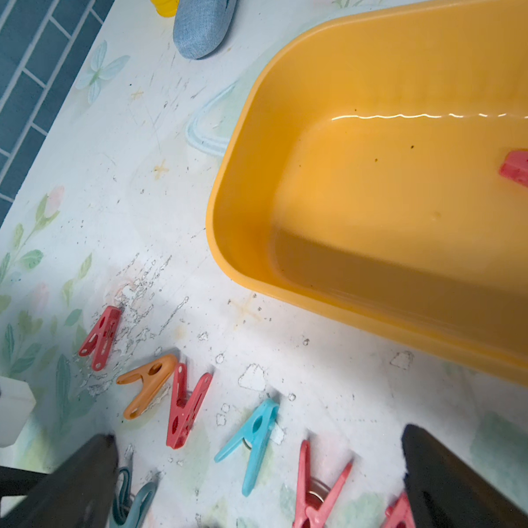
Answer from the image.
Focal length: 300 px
Query: Measuring each object's horizontal distance from the right edge of the image, which is closer, the red peg near [309, 507] or the red clothespin near [183, 405]?
Result: the red peg
Query: If the image were rotated 180 degrees in its own plane, which side of the red peg near [309, 507] would the red clothespin near [183, 405] be on, right or left?
Result: right
